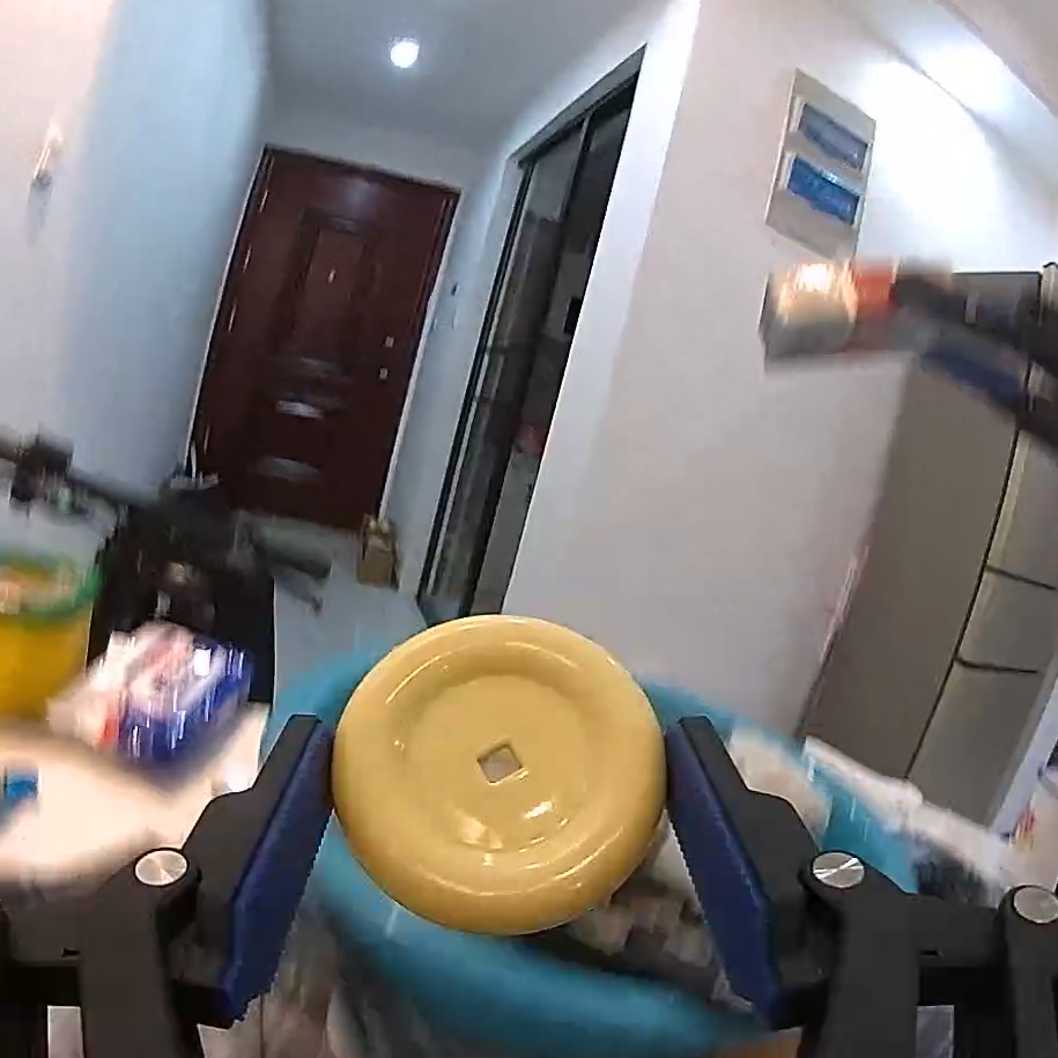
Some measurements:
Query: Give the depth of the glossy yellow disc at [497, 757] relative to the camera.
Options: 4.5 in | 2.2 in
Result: 4.5 in
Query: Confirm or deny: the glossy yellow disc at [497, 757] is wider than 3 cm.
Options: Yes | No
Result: Yes
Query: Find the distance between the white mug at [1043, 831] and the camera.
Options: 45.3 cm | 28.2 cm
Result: 45.3 cm
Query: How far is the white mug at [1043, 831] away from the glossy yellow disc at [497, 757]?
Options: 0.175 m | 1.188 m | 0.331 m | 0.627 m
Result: 0.627 m
